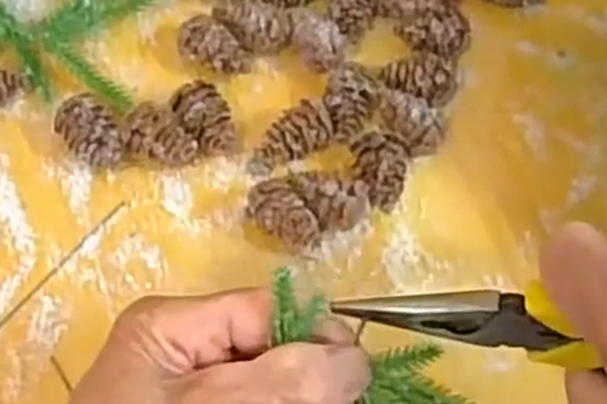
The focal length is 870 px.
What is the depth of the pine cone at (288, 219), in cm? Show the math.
Edge pixels: (257, 183), (307, 249)
True size ≈ 3.4 cm
Size in pixels = √((307 − 257)² + (249 − 183)²) = 83 px
Distance = focal length × true size ÷ size in pixels = 870 × 3.4 ÷ 83 = 35.6 cm
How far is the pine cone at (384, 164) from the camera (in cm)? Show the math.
Edge pixels: (378, 129), (378, 209)
True size ≈ 3.5 cm
Size in pixels = 209 − 129 = 80 px
Distance = focal length × true size ÷ size in pixels = 870 × 3.5 ÷ 80 = 38.1 cm
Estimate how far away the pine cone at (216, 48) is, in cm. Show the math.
Edge pixels: (190, 18), (245, 73)
True size ≈ 3.5 cm
Size in pixels = √((245 − 190)² + (73 − 18)²) = 78 px
Distance = focal length × true size ÷ size in pixels = 870 × 3.5 ÷ 78 = 39.0 cm
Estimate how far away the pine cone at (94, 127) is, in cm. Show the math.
Edge pixels: (90, 95), (90, 166)
True size ≈ 3.1 cm
Size in pixels = 166 − 95 = 71 px
Distance = focal length × true size ÷ size in pixels = 870 × 3.1 ÷ 71 = 38.0 cm
